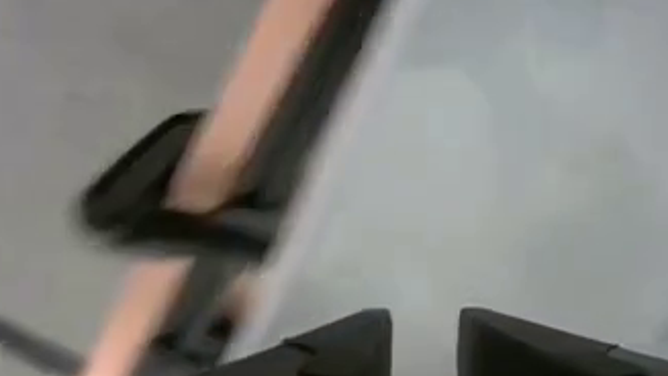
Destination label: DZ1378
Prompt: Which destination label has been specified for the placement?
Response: DZ1378

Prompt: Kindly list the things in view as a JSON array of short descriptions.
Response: ["orange-pink diagonal strip", "black diagonal strip", "black loop-shaped piece", "pale diagonal edge", "grey surface", "two dark gripper fingers"]

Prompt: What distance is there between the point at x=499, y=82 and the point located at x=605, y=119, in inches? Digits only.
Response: 1.6

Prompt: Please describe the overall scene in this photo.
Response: The photo is a blurry close view dominated by plain grey surfaces. On the left, an orange-pink strip and a black strip run diagonally beside a pale edge, with a black loop-shaped piece across them. Two dark gripper fingers are visible at the bottom.

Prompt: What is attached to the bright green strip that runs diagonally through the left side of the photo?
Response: The strip is orange-pink, not green; a black loop-shaped piece crosses it.

